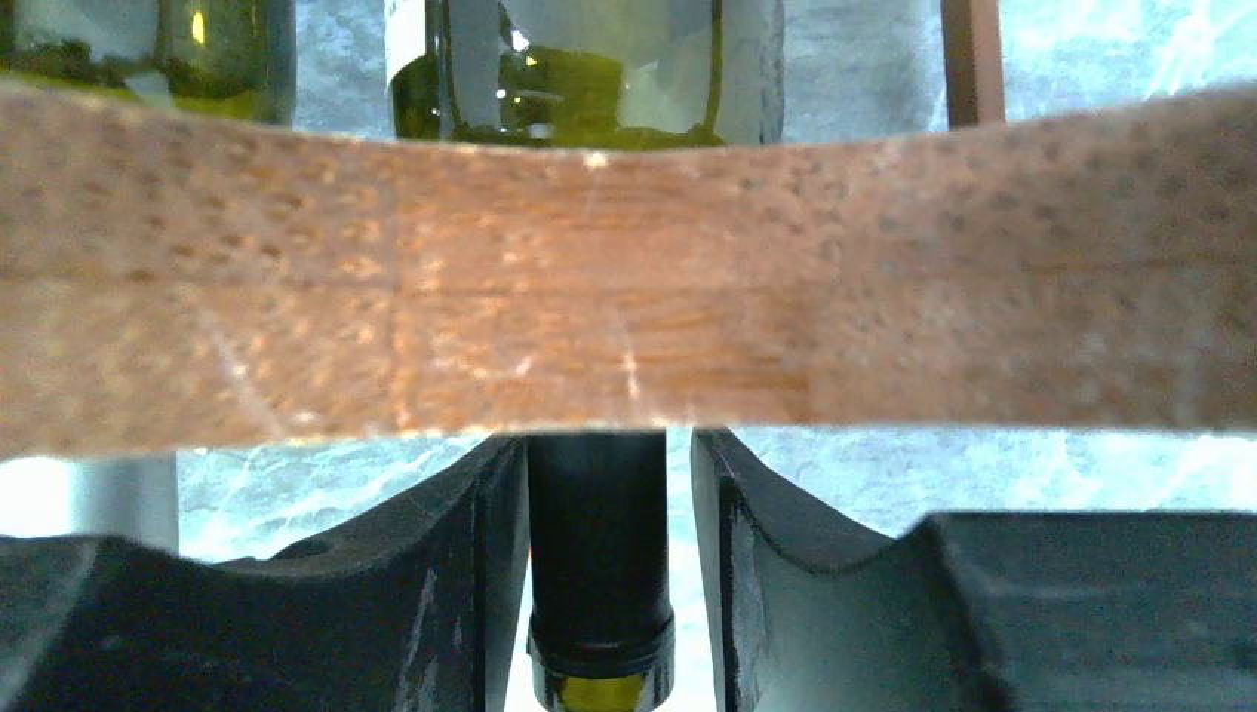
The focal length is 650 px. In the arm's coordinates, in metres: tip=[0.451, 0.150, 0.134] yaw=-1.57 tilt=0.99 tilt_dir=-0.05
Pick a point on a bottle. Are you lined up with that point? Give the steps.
Bottle: at (621, 74)
Where the gripper would land if it went straight down: (615, 433)
Offset right in the image ≈ -0.002 m
Offset up in the image ≈ 0.057 m
Image right, in the arm's axes = (cos(yaw), sin(yaw)) = (cos(-1.57), sin(-1.57)) = (0.001, -1.000)
Image up, in the arm's axes = (-sin(yaw), cos(yaw)) = (1.000, 0.001)
Move = offset right × image right + offset up × image up = -0.002 × (0.001, -1.000) + 0.057 × (1.000, 0.001) = (0.057, 0.002) m
Goal = tip + move = (0.451, 0.150) + (0.057, 0.002) = (0.508, 0.152) m
Distance to move = √(0.057² + 0.002²) = 0.057 m
Lined up (within 0.02 m)? 0.057 ≥ 0.02, so no
